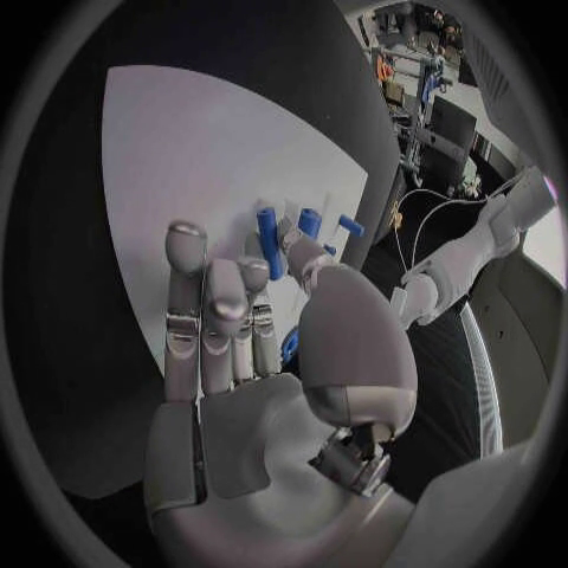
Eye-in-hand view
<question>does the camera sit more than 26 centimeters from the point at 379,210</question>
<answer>Yes</answer>
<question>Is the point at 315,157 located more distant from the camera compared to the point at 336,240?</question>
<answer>No</answer>
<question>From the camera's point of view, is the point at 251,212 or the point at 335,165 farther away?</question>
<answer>point at 335,165</answer>
